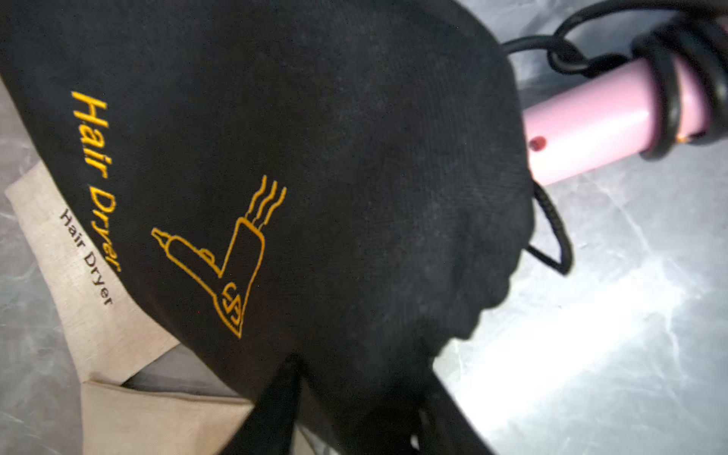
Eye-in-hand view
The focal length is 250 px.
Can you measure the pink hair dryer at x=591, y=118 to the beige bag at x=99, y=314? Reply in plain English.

Close to 35.8 centimeters.

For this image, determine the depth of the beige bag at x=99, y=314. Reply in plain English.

It's 22.4 centimeters away.

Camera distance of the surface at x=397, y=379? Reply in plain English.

Roughly 7.2 centimeters.

